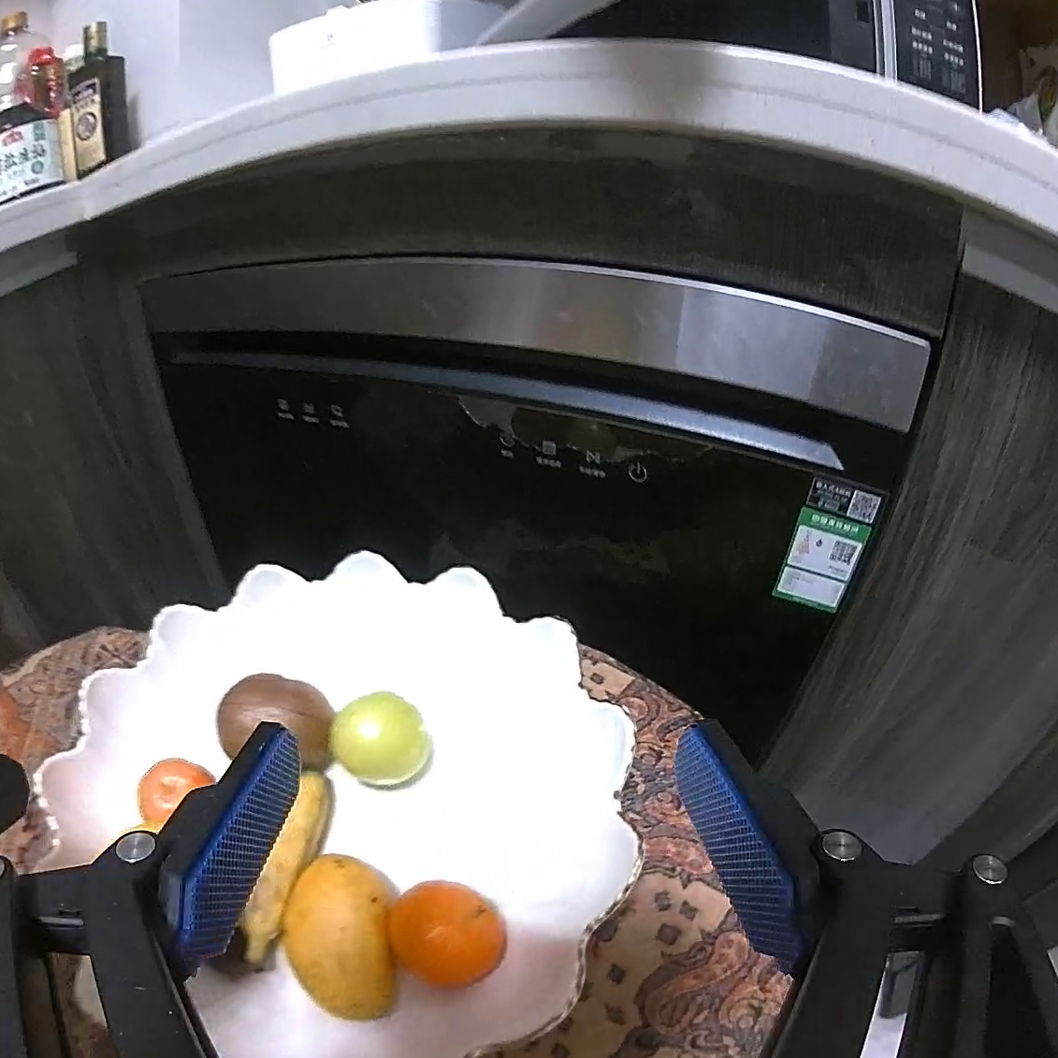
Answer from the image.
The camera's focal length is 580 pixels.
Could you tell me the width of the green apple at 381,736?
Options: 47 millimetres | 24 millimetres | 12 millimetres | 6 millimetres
47 millimetres
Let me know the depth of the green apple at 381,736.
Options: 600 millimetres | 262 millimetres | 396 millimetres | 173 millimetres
262 millimetres
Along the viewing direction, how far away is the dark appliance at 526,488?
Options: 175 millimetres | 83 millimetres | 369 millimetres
369 millimetres
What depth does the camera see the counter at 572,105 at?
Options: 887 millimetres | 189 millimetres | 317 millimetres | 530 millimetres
189 millimetres
